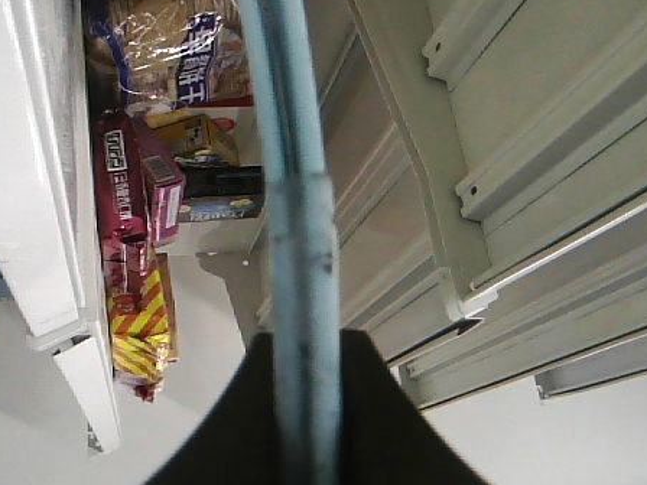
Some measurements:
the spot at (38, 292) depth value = 33.1 cm
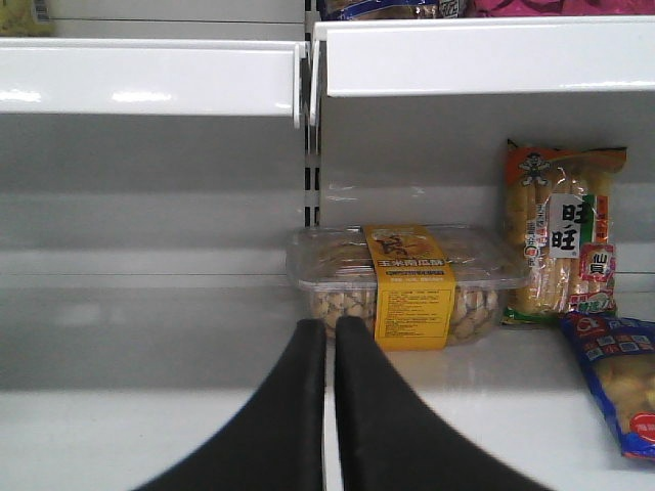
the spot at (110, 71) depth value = 21.7 cm
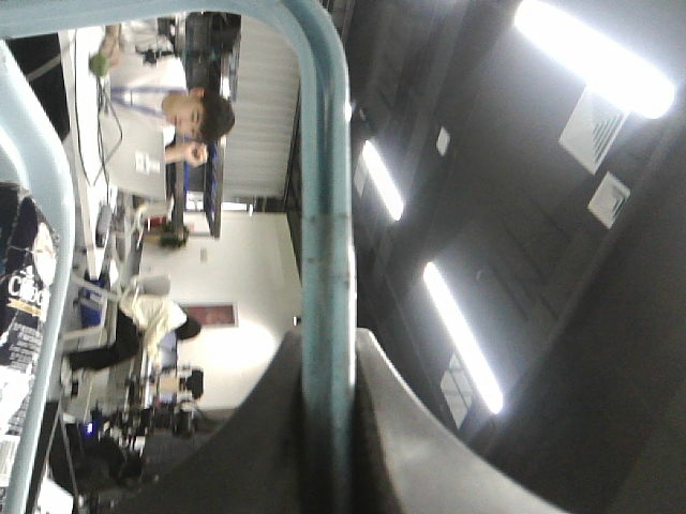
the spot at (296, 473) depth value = 7.0 cm
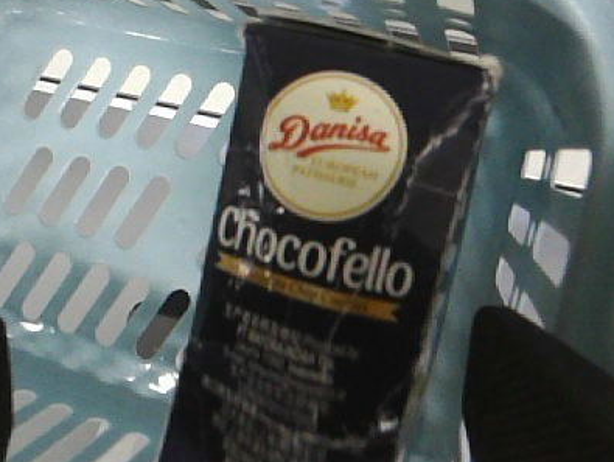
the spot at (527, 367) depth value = 10.4 cm
